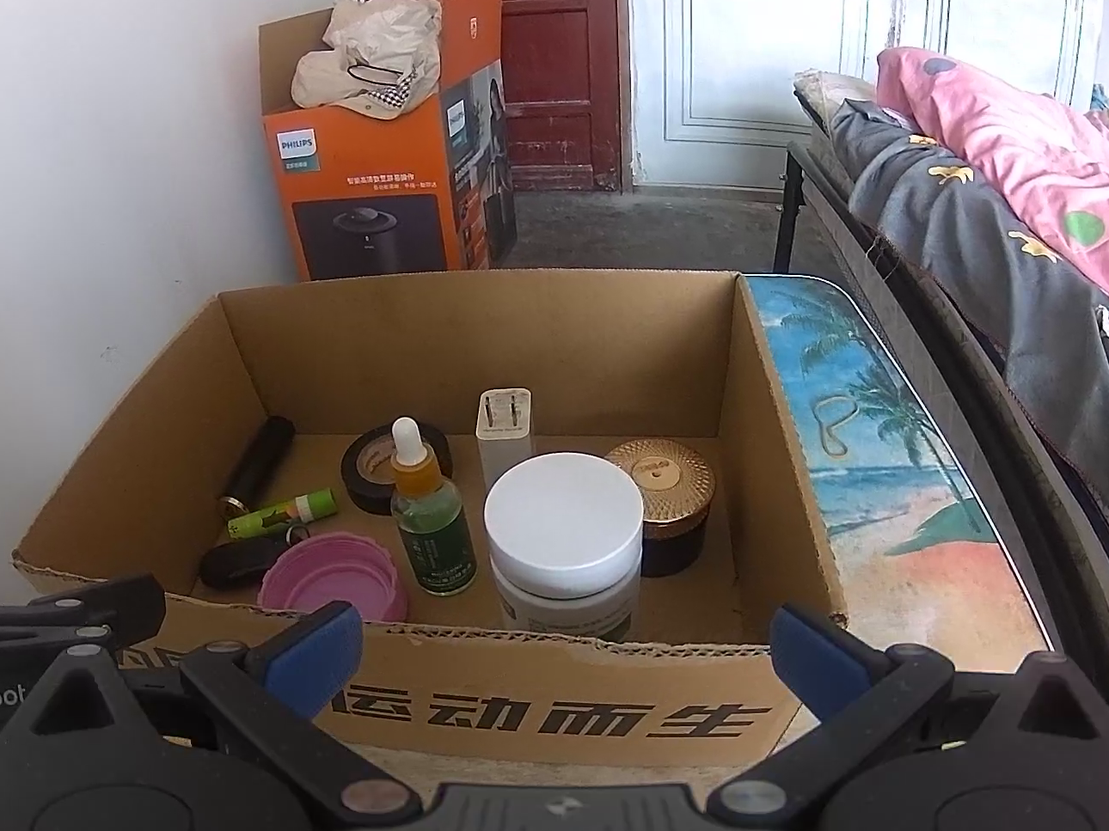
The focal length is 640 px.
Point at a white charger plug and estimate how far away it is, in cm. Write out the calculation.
Position in the image: (505, 436)
Edges: (476, 440), (532, 436)
Span in pixels = √((532 - 476)² + (440 - 436)²) = 56 px
Physical span ≈ 2.9 cm
Distance from the camera = focal length · physical span / span in pixels = 640 · 2.9 / 56 = 33.1 cm
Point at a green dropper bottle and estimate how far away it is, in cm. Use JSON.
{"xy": [431, 527], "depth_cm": 27.4}
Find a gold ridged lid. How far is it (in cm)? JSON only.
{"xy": [659, 484], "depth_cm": 29.5}
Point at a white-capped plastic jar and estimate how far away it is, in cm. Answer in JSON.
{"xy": [565, 527], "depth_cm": 19.6}
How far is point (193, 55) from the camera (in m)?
0.938
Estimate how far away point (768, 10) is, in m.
1.479
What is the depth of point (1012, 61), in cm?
139.1
